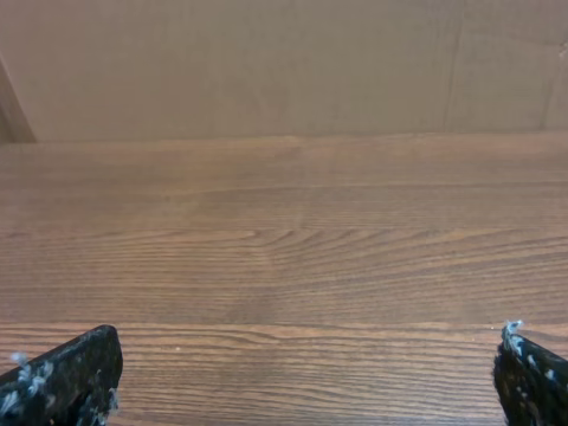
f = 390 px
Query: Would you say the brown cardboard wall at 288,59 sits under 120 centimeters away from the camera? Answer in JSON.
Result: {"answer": true}
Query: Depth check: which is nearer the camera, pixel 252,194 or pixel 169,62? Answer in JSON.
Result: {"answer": "pixel 252,194"}
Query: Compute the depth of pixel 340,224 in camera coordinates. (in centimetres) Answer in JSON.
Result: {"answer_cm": 40}
